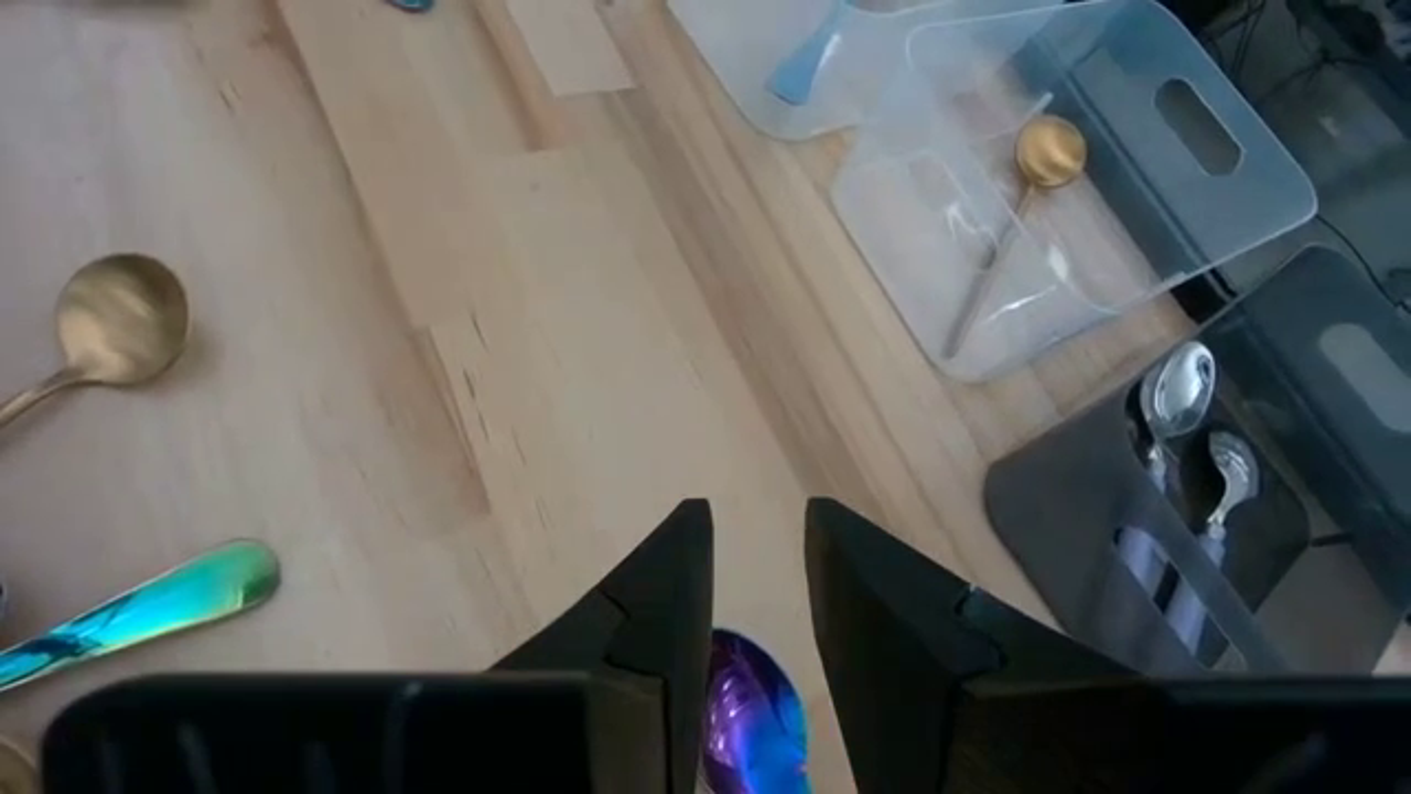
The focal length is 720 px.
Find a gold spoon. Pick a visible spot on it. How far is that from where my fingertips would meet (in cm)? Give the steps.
Where the fingertips would meet: at (769, 524), depth ≈ 10.9 cm
Gold spoon: at (124, 316), depth ≈ 21.2 cm
Forward = object depth - fingertip depth = 21.2 - 10.9 = 10.3 cm
Right of the fingertips ≈ -18.3 cm
Down from the fingertips ≈ -4.4 cm
Total distance = √(forward² + right² + down²) = √(10.3² + (-18.3)² + (-4.4)²) = 21.5 cm
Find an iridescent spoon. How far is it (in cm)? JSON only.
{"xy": [223, 583], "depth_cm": 19.9}
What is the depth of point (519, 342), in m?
0.264
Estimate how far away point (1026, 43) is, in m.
0.380
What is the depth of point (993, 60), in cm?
37.8
